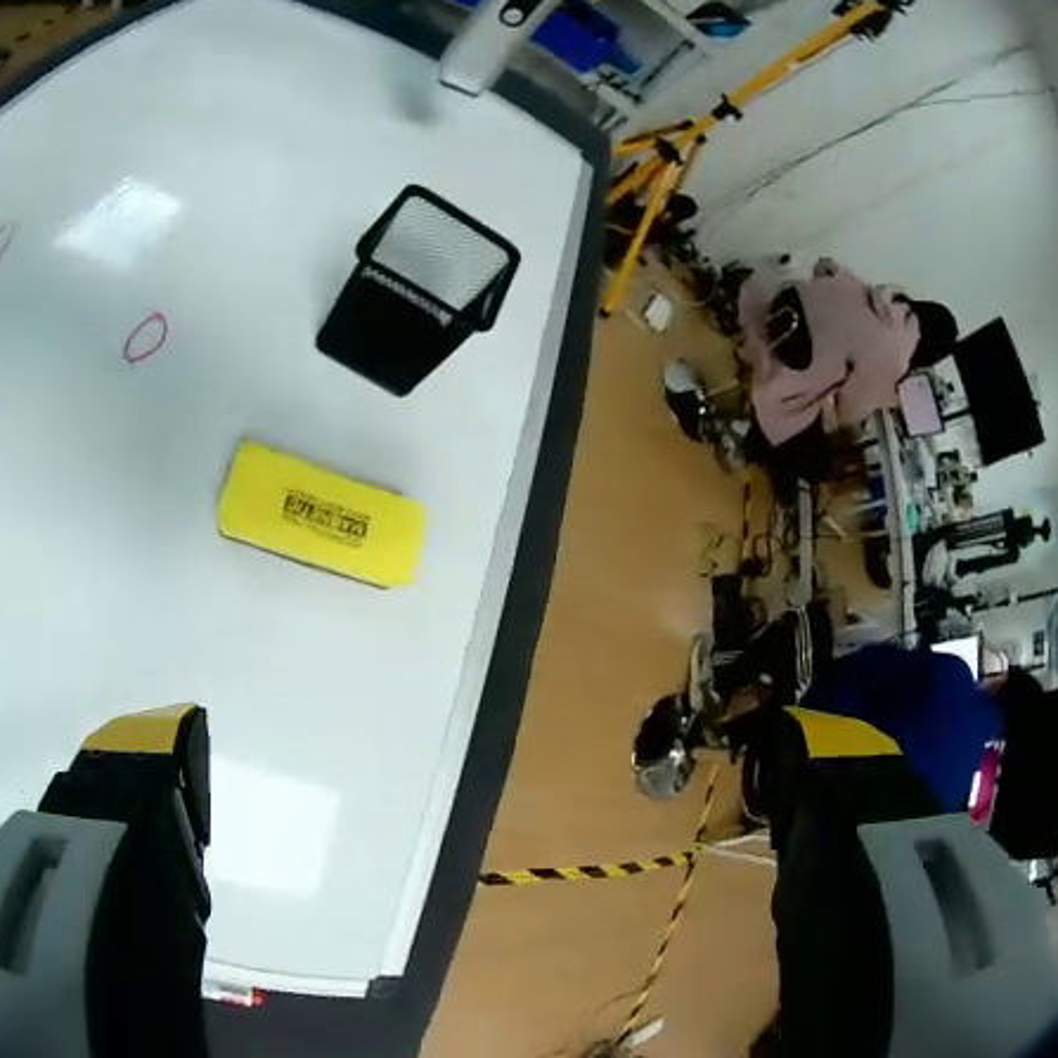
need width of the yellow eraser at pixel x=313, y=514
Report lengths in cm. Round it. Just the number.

5

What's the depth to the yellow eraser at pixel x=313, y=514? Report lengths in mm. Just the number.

245

